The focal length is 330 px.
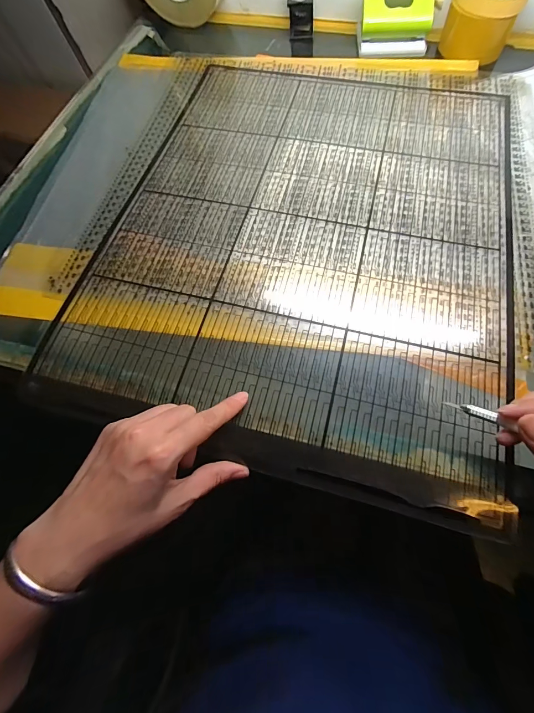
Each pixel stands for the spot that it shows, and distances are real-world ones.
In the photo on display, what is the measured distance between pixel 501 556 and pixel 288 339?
29.4 centimetres

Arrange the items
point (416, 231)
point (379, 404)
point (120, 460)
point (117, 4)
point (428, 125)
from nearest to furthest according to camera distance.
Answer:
point (120, 460) → point (379, 404) → point (416, 231) → point (428, 125) → point (117, 4)

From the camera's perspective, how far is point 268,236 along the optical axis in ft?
1.114

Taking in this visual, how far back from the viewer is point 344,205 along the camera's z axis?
343mm

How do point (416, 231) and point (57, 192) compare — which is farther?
point (57, 192)

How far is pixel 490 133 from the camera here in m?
0.354

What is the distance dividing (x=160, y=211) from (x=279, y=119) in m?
0.208

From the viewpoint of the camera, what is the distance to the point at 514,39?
1.337ft

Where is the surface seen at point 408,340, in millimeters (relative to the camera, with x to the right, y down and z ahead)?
(130, -16, 287)

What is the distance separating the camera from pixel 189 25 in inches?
19.50

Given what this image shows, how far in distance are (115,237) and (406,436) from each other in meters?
0.362

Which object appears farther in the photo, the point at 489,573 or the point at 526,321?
the point at 489,573

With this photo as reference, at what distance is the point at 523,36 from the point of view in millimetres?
407

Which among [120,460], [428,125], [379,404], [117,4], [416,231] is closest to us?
[120,460]

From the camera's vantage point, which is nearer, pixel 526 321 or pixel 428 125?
pixel 526 321

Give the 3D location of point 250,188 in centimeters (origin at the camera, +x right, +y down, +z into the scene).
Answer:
(-1.8, -20.3, 36.6)

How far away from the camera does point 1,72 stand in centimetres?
85.7

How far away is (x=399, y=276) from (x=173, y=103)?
0.411m

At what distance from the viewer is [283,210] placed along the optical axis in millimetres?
349

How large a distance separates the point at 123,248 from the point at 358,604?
504 millimetres

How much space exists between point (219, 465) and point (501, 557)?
28.7 cm

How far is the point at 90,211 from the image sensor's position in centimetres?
38.3

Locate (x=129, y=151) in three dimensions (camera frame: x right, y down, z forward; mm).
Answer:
(-180, -273, 412)
